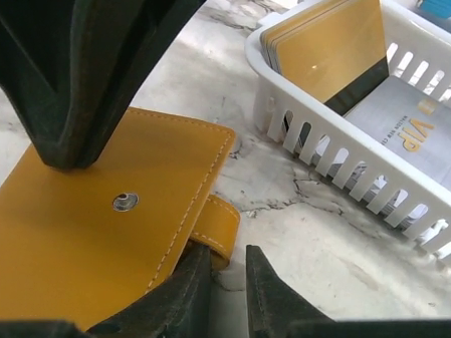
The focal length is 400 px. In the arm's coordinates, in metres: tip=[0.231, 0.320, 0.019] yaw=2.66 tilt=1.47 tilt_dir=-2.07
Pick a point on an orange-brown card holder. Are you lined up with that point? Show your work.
Orange-brown card holder: at (72, 253)
Spot straight below the gripper: (228, 256)
Error right in the image ≈ -0.052 m
Error up in the image ≈ -0.011 m
Image right, in the arm's axes = (cos(yaw), sin(yaw)) = (cos(2.66), sin(2.66)) = (-0.886, 0.463)
Image up, in the arm's axes = (-sin(yaw), cos(yaw)) = (-0.463, -0.886)
Move = error right * image right + error up * image up = -0.052 * (-0.886, 0.463) + (-0.011) * (-0.463, -0.886) = (0.051, -0.014) m
Target = tip + move = (0.231, 0.320) + (0.051, -0.014) = (0.282, 0.306) m
Distance to move = sqrt(0.051^2 + (-0.014)^2) = 0.053 m
Lined up (within 0.02 m)? 0.053 >= 0.02, so no
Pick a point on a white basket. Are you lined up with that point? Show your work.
White basket: at (373, 193)
Spot straight below the gripper: (228, 256)
Error right in the image ≈ 0.062 m
Error up in the image ≈ 0.034 m
Image right, in the arm's axes = (cos(yaw), sin(yaw)) = (cos(2.66), sin(2.66)) = (-0.886, 0.463)
Image up, in the arm's axes = (-sin(yaw), cos(yaw)) = (-0.463, -0.886)
Move = error right * image right + error up * image up = 0.062 * (-0.886, 0.463) + 0.034 * (-0.463, -0.886) = (-0.071, -0.001) m
Target = tip + move = (0.231, 0.320) + (-0.071, -0.001) = (0.160, 0.319) m
Distance to move = sqrt((-0.071)^2 + (-0.001)^2) = 0.071 m
Lined up (within 0.02 m)? 0.071 >= 0.02, so no
